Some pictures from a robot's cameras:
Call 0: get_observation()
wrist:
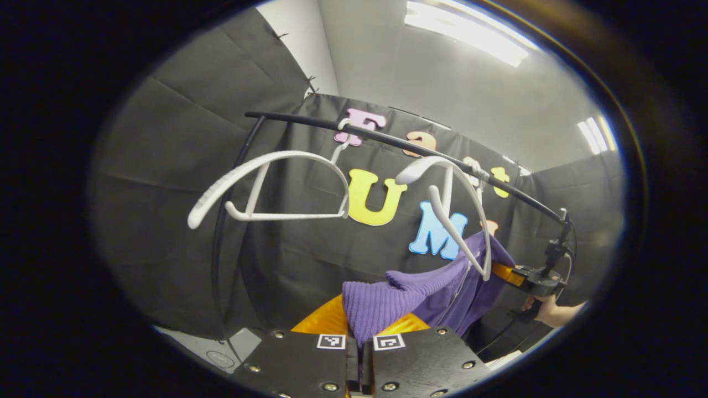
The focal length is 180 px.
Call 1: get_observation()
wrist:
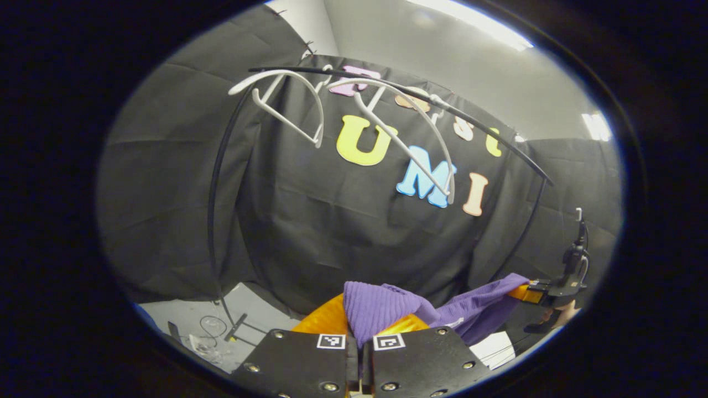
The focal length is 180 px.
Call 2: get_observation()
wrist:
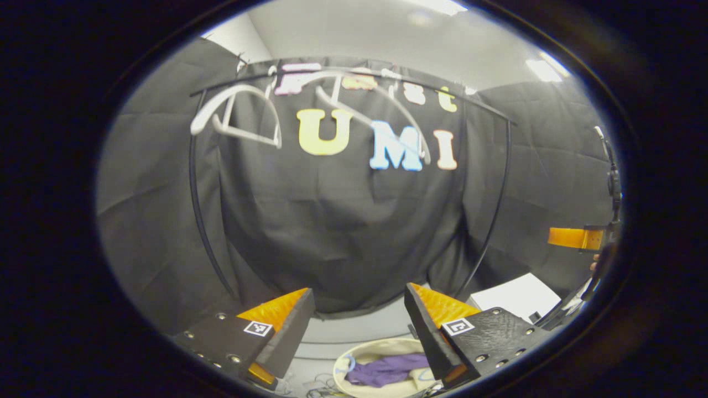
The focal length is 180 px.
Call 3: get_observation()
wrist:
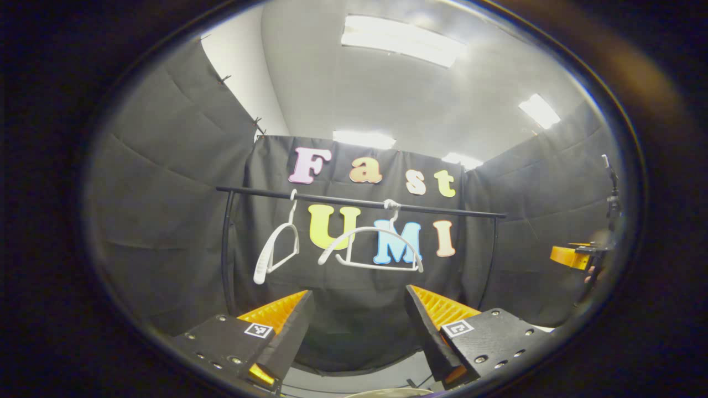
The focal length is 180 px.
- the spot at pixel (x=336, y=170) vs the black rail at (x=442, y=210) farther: spot at pixel (x=336, y=170)
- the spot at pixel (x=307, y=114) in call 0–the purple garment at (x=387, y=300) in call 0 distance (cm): 119.7
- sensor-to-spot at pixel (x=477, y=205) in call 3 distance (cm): 111.2
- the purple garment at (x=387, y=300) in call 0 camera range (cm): 9.6
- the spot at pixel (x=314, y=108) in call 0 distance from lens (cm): 100.8
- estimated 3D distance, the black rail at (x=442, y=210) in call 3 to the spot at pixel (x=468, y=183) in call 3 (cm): 106.3
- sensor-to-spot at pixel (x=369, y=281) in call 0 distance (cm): 73.3
